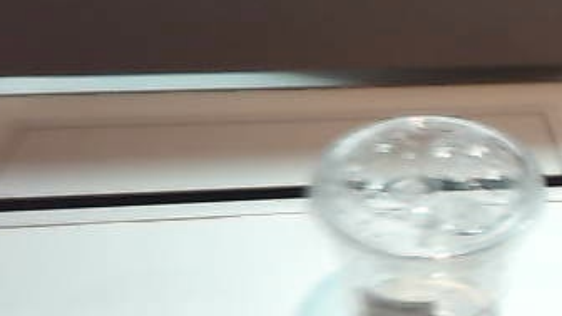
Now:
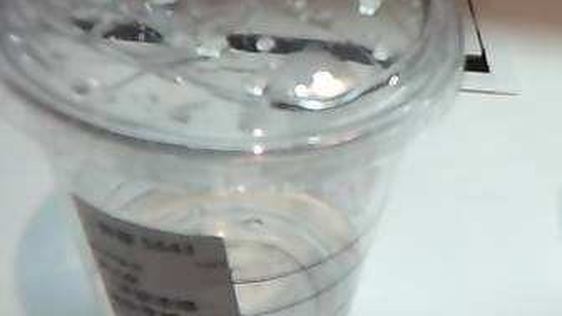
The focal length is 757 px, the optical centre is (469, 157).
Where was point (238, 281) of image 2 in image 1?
out of view
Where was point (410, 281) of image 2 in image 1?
out of view
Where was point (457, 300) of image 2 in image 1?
out of view
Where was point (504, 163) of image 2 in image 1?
out of view
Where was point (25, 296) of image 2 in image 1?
out of view
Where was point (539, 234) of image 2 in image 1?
out of view
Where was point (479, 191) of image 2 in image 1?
out of view
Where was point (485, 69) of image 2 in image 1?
out of view
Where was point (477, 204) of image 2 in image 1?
out of view
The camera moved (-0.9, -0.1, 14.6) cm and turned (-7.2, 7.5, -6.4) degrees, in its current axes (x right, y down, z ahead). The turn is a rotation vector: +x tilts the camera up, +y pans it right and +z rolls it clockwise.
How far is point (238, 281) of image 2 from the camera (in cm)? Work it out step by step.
In image 1: out of view, so can't triangulate
Estimated depth ≈ 16.1 cm
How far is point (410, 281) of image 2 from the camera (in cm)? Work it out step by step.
In image 1: out of view, so can't triangulate
Estimated depth ≈ 26.8 cm
